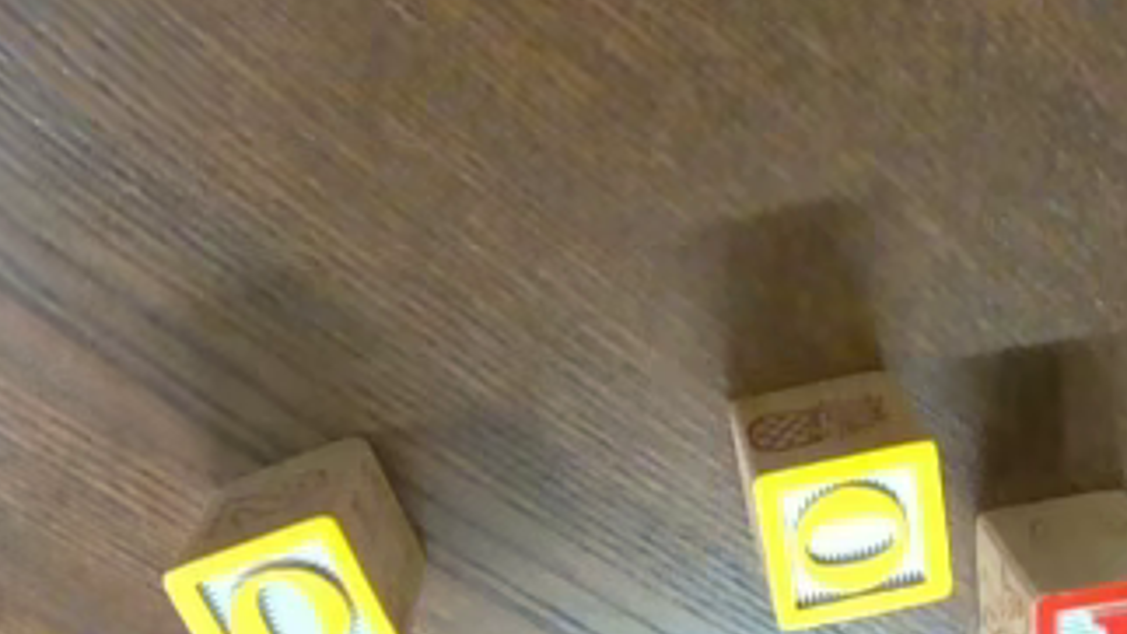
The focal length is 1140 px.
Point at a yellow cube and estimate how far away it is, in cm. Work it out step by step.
Position in the image: (834, 450)
Edges: (822, 383), (872, 616)
Size in the image = sqrt((872 - 822)^2 + (616 - 383)^2) = 238 px
Actual size ≈ 4.1 cm
Distance = focal length * actual size / size in the image = 1140 * 4.1 / 238 = 19.6 cm
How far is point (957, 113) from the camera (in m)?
0.199
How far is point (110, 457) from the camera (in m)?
0.207
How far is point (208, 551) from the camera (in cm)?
18.0
